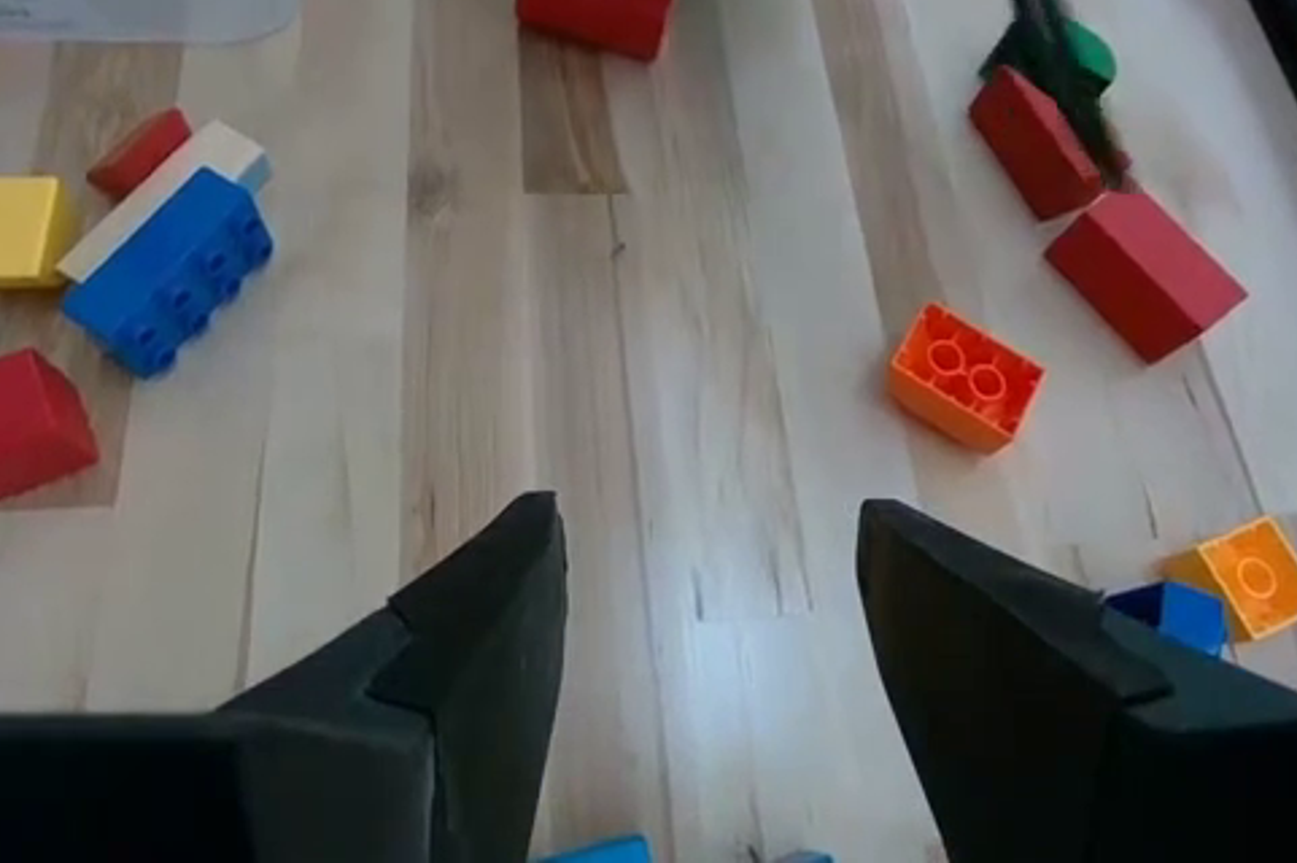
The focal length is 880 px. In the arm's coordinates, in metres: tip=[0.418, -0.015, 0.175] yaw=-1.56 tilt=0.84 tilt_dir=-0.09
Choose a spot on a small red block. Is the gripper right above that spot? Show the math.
Small red block: pixel (591, 4)
Going straight down, the gripper lands at: (608, 706)
Error right in the picture ≈ -0.014 m
Error up in the picture ≈ 0.262 m
Picture right, in the arm's axes = (cos(yaw), sin(yaw)) = (cos(-1.56), sin(-1.56)) = (0.011, -1.000)
Picture up, in the arm's axes = (-sin(yaw), cos(yaw)) = (1.000, 0.011)
Move = error right × picture right + error up × picture up = -0.014 × (0.011, -1.000) + 0.262 × (1.000, 0.011) = (0.262, 0.017) m
New position = tip + move = (0.418, -0.015) + (0.262, 0.017) = (0.680, 0.002) m
Length of the move = √(0.262² + 0.017²) = 0.263 m
Lined up (within 0.02 m)? 0.263 ≥ 0.02, so no
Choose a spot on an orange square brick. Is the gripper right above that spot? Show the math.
Orange square brick: pixel (963, 381)
Going straight down, the gripper lands at: (608, 706)
Error right in the picture ≈ 0.120 m
Error up in the picture ≈ 0.105 m
Picture right, in the arm's axes = (cos(yaw), sin(yaw)) = (cos(-1.56), sin(-1.56)) = (0.011, -1.000)
Picture up, in the arm's axes = (-sin(yaw), cos(yaw)) = (1.000, 0.011)
Move = error right × picture right + error up × picture up = 0.120 × (0.011, -1.000) + 0.105 × (1.000, 0.011) = (0.106, -0.119) m
New position = tip + move = (0.418, -0.015) + (0.106, -0.119) = (0.524, -0.134) m
Length of the move = √(0.106² + (-0.119)²) = 0.159 m
Lined up (within 0.02 m)? 0.159 ≥ 0.02, so no
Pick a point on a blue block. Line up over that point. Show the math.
Blue block: pixel (144, 306)
Going straight down, the gripper lands at: (608, 706)
Error right in the picture ≈ -0.148 m
Error up in the picture ≈ 0.110 m
Picture right, in the arm's axes = (cos(yaw), sin(yaw)) = (cos(-1.56), sin(-1.56)) = (0.011, -1.000)
Picture up, in the arm's axes = (-sin(yaw), cos(yaw)) = (1.000, 0.011)
Move = error right × picture right + error up × picture up = -0.148 × (0.011, -1.000) + 0.110 × (1.000, 0.011) = (0.108, 0.149) m
New position = tip + move = (0.418, -0.015) + (0.108, 0.149) = (0.526, 0.134) m
Length of the move = √(0.108² + 0.149²) = 0.184 m
Lined up to begin with (within 0.02 m)? 0.184 ≥ 0.02, so no
